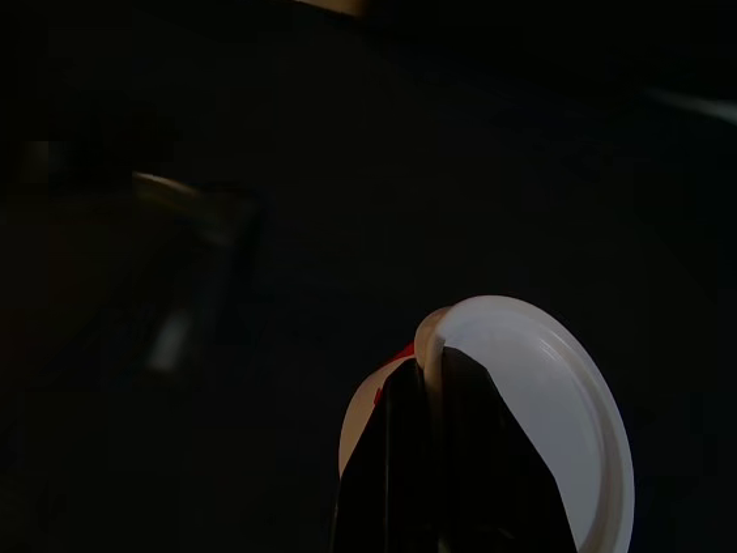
Along the camera's viewing axis, point <575, 496> is 12.6 cm out.
Point <588, 511> lies at roughly 12.6 cm from the camera.
The distance from the camera to point <599, 515> comes out to 12.8 cm.
Along the camera's viewing axis, point <600, 503> is 12.9 cm out.
The scene depth at point <533, 358> is 13.4 cm.
The depth of point <587, 415> is 13.3 cm.
